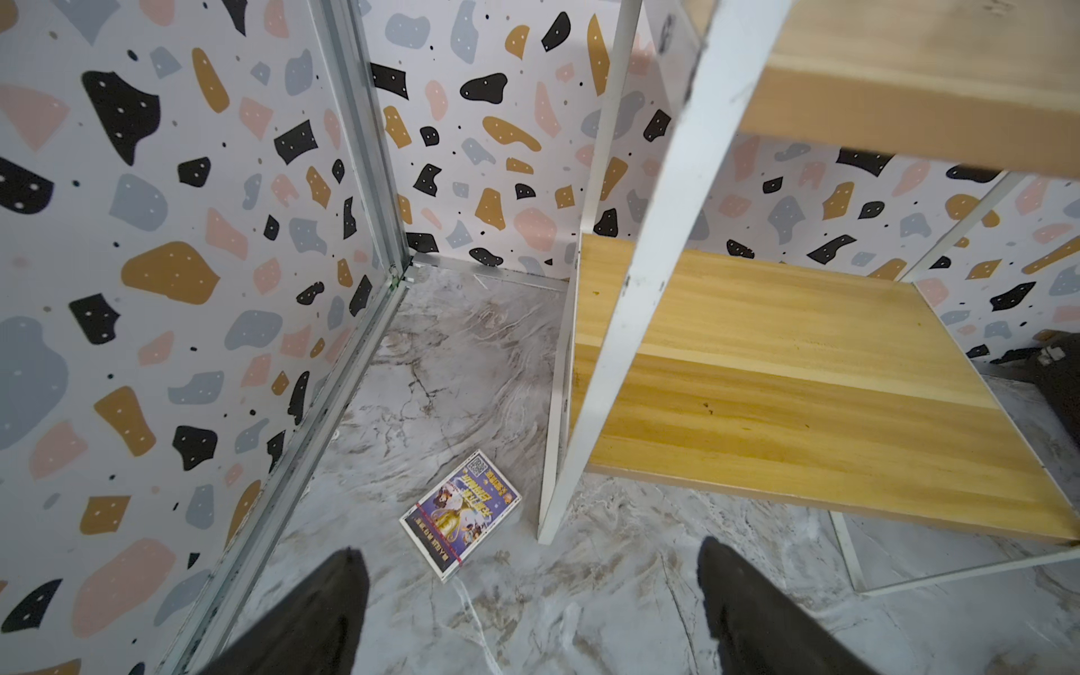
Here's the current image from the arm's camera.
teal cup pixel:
Not found.
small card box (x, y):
461,514
